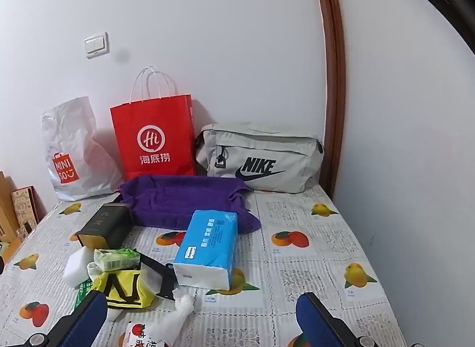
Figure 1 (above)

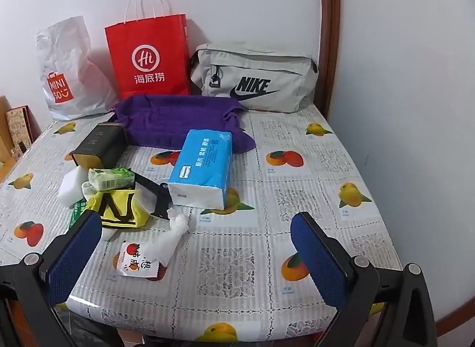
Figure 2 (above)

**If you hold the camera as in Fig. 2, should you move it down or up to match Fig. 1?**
Up.

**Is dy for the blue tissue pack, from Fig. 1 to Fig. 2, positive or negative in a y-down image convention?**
Negative.

